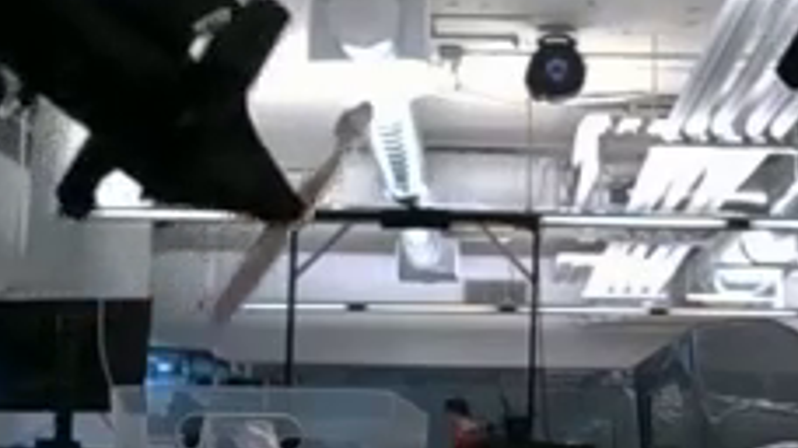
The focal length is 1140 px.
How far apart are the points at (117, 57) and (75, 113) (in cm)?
3.6
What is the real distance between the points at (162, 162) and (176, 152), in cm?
0.9
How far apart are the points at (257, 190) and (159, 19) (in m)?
0.093
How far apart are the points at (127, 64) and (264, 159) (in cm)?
8.3
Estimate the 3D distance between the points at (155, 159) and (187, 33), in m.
0.065
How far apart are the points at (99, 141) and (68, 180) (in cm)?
5.5
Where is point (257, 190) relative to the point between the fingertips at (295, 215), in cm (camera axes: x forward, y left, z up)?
-2.9, 1.5, 0.8
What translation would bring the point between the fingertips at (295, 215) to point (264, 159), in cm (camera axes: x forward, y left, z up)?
-2.5, 1.2, 2.5
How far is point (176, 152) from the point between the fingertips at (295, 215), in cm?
6.9
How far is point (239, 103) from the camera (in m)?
0.497
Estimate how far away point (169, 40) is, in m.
0.552
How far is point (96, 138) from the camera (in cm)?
55.5
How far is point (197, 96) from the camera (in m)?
0.501
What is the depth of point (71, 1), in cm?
51.9
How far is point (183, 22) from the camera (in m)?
0.556
